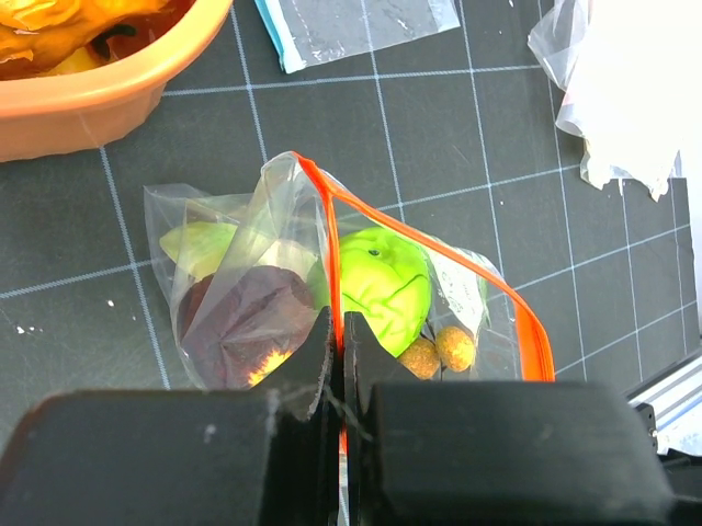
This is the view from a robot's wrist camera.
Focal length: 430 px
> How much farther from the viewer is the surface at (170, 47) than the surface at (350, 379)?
49 mm
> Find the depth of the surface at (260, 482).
30 mm
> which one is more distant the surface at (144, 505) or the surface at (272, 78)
The surface at (272, 78)
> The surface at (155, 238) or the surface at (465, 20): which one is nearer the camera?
The surface at (155, 238)
